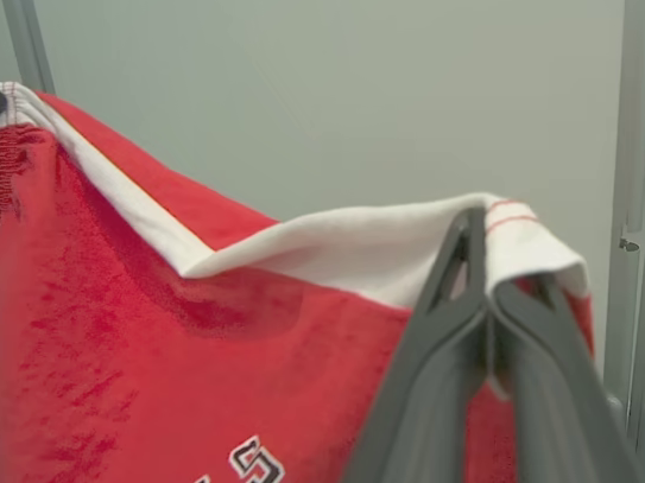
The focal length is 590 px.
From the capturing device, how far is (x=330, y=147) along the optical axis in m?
0.812

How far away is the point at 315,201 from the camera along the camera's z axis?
2.830ft

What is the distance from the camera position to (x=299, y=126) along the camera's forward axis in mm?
828

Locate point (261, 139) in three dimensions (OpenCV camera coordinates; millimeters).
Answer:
(-83, -148, 875)

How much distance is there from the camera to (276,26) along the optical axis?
787mm

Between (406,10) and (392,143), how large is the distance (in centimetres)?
17.0

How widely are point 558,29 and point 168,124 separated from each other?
62.2 centimetres

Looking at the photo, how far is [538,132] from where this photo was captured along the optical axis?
2.091ft

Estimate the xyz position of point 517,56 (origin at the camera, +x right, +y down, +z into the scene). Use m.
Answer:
(0.216, -0.209, 0.617)

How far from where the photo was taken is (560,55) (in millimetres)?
589

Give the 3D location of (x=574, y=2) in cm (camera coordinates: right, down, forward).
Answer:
(26.2, -25.4, 55.9)

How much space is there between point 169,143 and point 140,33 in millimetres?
167

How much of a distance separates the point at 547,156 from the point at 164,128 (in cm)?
60.3

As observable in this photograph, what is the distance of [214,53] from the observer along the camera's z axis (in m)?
0.864

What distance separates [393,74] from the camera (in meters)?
0.715

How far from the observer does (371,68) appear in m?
0.730

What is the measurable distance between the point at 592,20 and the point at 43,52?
2.901ft
